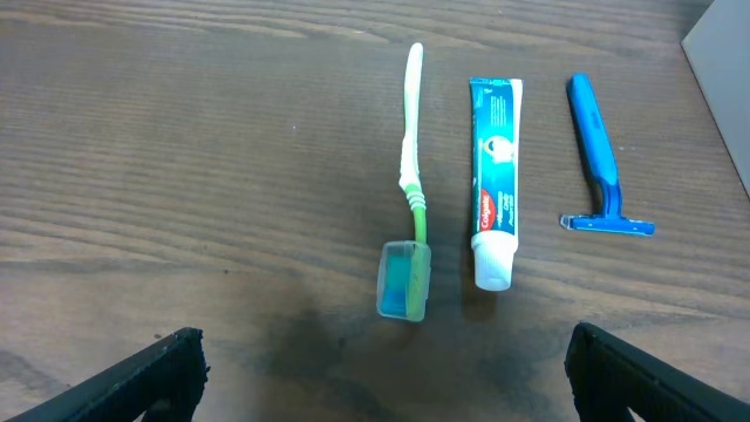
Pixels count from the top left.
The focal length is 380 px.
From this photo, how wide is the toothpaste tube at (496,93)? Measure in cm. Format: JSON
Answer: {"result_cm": 2.2}
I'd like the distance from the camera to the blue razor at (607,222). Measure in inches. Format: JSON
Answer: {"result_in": 7.6}
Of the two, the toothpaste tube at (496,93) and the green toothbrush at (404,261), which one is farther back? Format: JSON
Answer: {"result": "toothpaste tube"}
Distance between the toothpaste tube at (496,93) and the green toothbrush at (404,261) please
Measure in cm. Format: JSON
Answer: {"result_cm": 12.5}
